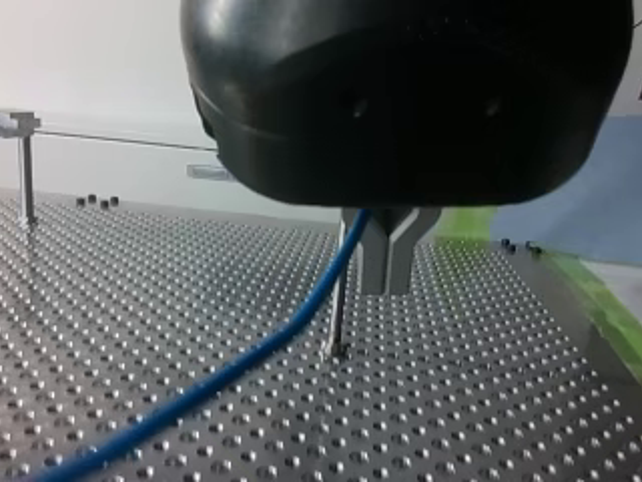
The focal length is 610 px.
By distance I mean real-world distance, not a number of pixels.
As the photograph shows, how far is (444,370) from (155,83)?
1263mm

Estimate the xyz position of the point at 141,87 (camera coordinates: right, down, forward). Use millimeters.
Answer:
(-424, -363, 1470)

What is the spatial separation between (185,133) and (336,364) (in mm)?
1059

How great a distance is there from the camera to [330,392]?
0.343 metres

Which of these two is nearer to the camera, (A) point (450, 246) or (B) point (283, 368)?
(B) point (283, 368)

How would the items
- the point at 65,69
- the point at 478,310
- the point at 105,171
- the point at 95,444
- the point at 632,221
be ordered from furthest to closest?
1. the point at 65,69
2. the point at 105,171
3. the point at 632,221
4. the point at 478,310
5. the point at 95,444

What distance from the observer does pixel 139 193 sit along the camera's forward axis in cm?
127.2

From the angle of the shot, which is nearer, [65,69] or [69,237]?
[69,237]

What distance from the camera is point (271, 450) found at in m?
0.281

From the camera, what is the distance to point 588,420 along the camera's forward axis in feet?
1.097

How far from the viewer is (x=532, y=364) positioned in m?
0.402

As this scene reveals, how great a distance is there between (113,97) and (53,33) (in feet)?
0.610

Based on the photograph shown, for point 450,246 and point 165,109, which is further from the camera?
point 165,109

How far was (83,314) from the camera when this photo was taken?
0.421 metres

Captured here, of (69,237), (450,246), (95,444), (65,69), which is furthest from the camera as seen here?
(65,69)

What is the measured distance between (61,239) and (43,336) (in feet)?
0.787

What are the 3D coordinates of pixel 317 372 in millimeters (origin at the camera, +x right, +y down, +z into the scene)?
(-2, 79, 362)

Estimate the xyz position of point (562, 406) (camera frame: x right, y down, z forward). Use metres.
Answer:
(0.140, 0.096, 0.348)

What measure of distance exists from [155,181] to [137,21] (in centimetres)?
41.6

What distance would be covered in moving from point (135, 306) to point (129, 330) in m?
0.046

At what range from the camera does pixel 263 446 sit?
28.3 cm

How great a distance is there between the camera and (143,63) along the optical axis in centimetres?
145.1

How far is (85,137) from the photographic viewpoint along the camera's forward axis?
1262 millimetres
